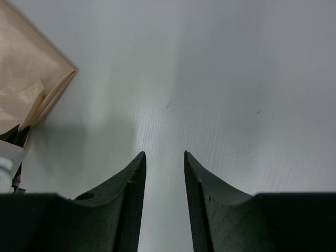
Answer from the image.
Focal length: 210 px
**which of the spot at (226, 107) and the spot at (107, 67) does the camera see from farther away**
The spot at (107, 67) is deeper.

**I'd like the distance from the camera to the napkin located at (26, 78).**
That's 310 millimeters.

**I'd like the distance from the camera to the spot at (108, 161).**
Its depth is about 290 millimeters.

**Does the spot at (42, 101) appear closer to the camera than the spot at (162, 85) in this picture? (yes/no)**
No.

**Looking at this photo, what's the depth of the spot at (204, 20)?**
About 232 millimeters from the camera.

